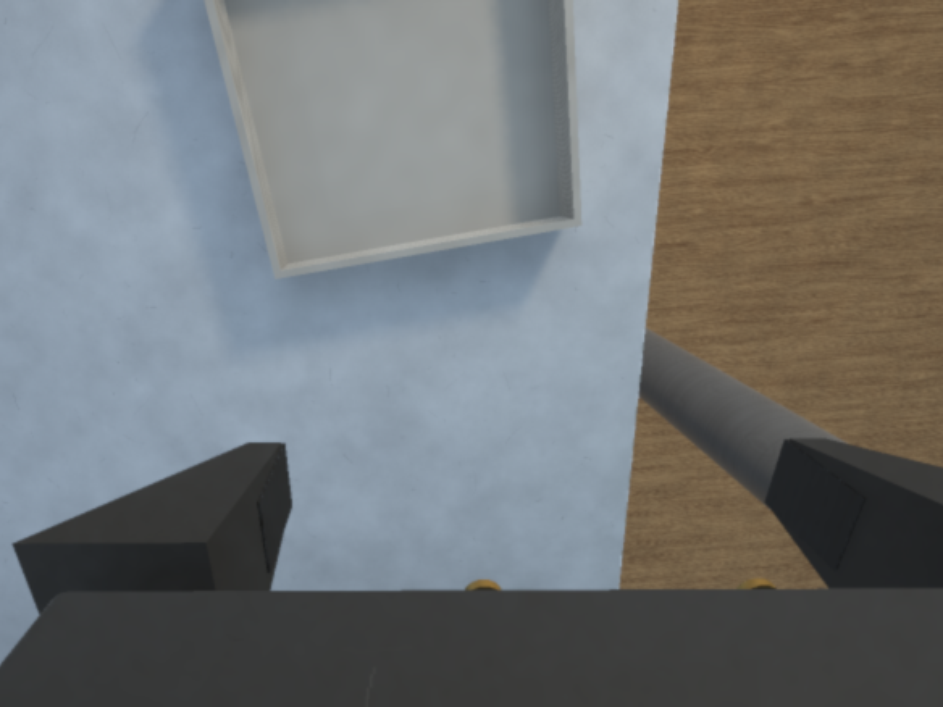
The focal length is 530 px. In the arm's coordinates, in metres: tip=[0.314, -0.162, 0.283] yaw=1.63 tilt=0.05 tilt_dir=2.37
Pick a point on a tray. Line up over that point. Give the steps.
Tray: at (401, 123)
Spot straight below the gripper: (428, 266)
Error right in the picture ≈ -0.018 m
Error up in the picture ≈ 0.093 m
Picture right, in the arm's axes = (cos(yaw), sin(yaw)) = (cos(1.63), sin(1.63)) = (-0.059, 0.998)
Picture up, in the arm's axes = (-sin(yaw), cos(yaw)) = (-0.998, -0.059)
Move = error right × picture right + error up × picture up = -0.018 × (-0.059, 0.998) + 0.093 × (-0.998, -0.059) = (-0.092, -0.023) m
New position = tip + move = (0.314, -0.162) + (-0.092, -0.023) = (0.222, -0.185) m
Distance to move = √((-0.092)² + (-0.023)²) = 0.095 m
Lined up already (within 0.02 m)? 0.095 ≥ 0.02, so no
